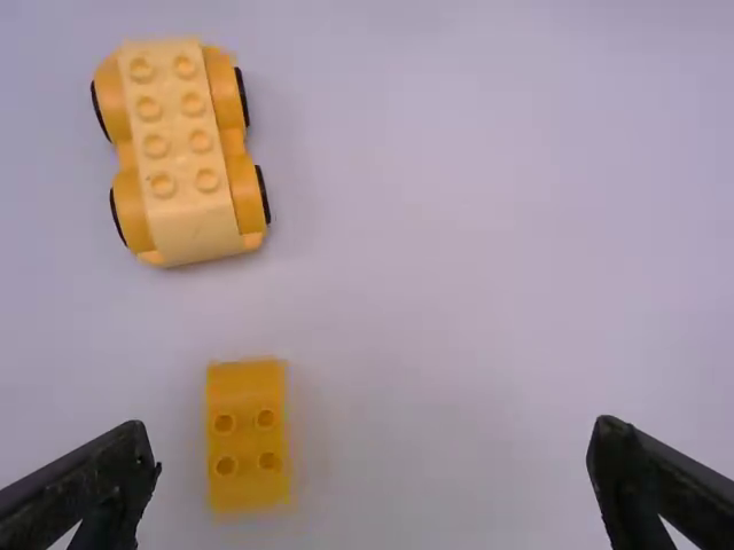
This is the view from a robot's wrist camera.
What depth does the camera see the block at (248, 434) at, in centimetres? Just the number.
17
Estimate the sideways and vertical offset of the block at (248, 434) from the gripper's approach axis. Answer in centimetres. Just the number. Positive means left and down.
[5, 6]
